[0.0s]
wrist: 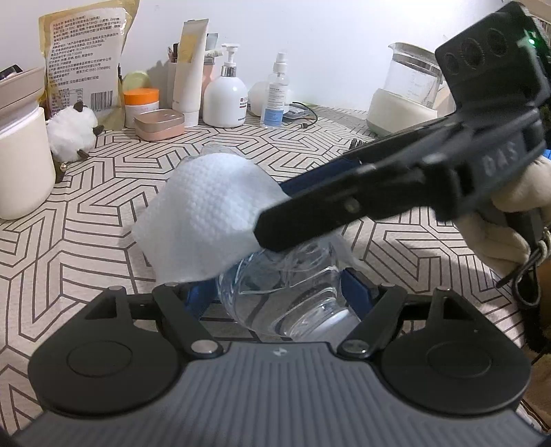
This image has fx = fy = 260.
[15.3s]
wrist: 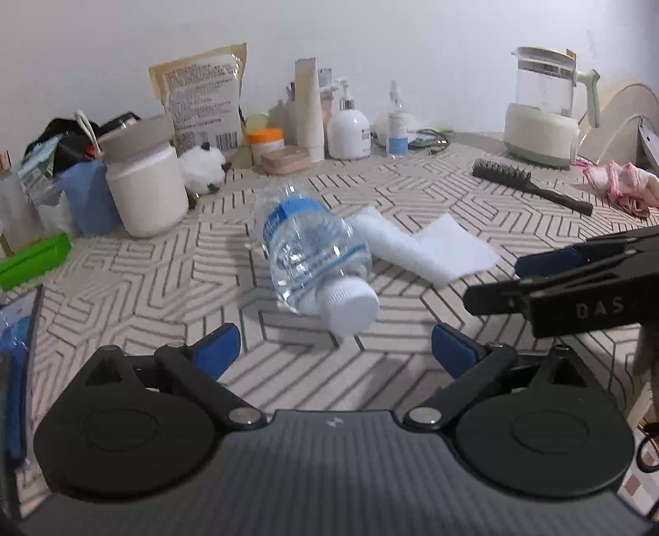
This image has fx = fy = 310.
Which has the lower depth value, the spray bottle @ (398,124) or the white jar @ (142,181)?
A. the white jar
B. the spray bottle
A
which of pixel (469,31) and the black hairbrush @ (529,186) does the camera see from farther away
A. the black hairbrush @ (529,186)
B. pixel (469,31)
B
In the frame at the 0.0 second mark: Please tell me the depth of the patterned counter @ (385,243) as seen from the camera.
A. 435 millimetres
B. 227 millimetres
B
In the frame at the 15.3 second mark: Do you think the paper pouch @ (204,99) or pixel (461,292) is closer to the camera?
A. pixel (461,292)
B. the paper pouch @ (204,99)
A
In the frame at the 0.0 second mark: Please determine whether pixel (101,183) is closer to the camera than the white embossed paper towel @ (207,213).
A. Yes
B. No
B
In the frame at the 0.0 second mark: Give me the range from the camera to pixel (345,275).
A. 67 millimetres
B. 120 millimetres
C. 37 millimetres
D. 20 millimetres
B
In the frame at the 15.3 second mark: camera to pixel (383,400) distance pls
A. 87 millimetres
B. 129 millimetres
B
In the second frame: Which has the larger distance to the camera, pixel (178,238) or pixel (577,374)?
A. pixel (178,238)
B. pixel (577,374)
A
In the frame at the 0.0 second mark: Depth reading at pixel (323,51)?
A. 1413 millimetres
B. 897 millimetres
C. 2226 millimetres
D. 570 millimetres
D
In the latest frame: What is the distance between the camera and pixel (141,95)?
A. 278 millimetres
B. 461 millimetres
B
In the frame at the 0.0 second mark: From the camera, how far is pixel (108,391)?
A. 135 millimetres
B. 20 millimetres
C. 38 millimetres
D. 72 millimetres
C
